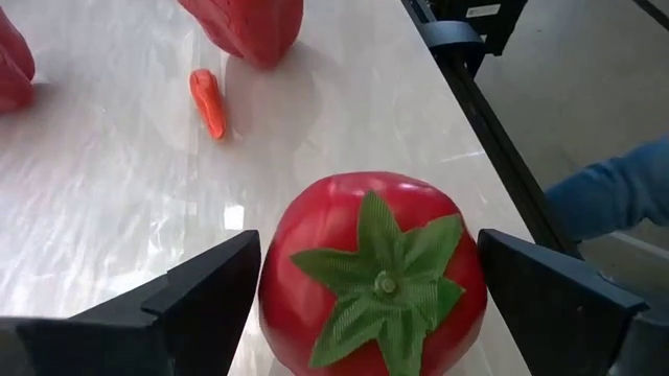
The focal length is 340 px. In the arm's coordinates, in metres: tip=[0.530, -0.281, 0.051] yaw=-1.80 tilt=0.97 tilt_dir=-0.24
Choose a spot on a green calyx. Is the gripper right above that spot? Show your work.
Green calyx: at (398, 297)
Spot straight below the gripper: (368, 250)
Offset right in the picture ~ 0.004 m
Offset up in the picture ~ -0.024 m
Picture right, in the arm's axes = (cos(yaw), sin(yaw)) = (cos(-1.80), sin(-1.80)) = (-0.227, -0.974)
Picture up, in the arm's axes = (-sin(yaw), cos(yaw)) = (0.974, -0.227)
Move = offset right * picture right + offset up * picture up = 0.004 * (-0.227, -0.974) + (-0.024) * (0.974, -0.227) = (-0.024, 0.002) m
New position = tip + move = (0.530, -0.281) + (-0.024, 0.002) = (0.506, -0.279) m
Distance to move = sqrt((-0.024)**2 + 0.002**2) = 0.024 m
Lined up (within 0.02 m)? 0.024 >= 0.02, so no
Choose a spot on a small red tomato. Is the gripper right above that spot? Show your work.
Small red tomato: at (330, 222)
Spot straight below the gripper: (368, 250)
Offset right in the picture ~ -0.012 m
Offset up in the picture ~ -0.007 m, ignoring height (the point only appears above the landing spot because of the viewpoint)
Picture right, in the arm's axes = (cos(yaw), sin(yaw)) = (cos(-1.80), sin(-1.80)) = (-0.227, -0.974)
Picture up, in the arm's axes = (-sin(yaw), cos(yaw)) = (0.974, -0.227)
Move = offset right * picture right + offset up * picture up = -0.012 * (-0.227, -0.974) + (-0.007) * (0.974, -0.227) = (-0.004, 0.013) m
New position = tip + move = (0.530, -0.281) + (-0.004, 0.013) = (0.526, -0.268) m
Distance to move = sqrt((-0.004)**2 + 0.013**2) = 0.014 m
Lined up (within 0.02 m)? 0.014 < 0.02, so yes
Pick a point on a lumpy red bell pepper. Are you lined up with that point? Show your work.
Lumpy red bell pepper: at (252, 26)
Spot straight below the gripper: (368, 250)
Offset right in the picture ~ -0.053 m
Offset up in the picture ~ 0.119 m
Picture right, in the arm's axes = (cos(yaw), sin(yaw)) = (cos(-1.80), sin(-1.80)) = (-0.227, -0.974)
Picture up, in the arm's axes = (-sin(yaw), cos(yaw)) = (0.974, -0.227)
Move = offset right * picture right + offset up * picture up = -0.053 * (-0.227, -0.974) + 0.119 * (0.974, -0.227) = (0.128, 0.025) m
New position = tip + move = (0.530, -0.281) + (0.128, 0.025) = (0.658, -0.256) m
Distance to move = sqrt(0.128**2 + 0.025**2) = 0.130 m
Lined up (within 0.02 m)? 0.130 >= 0.02, so no
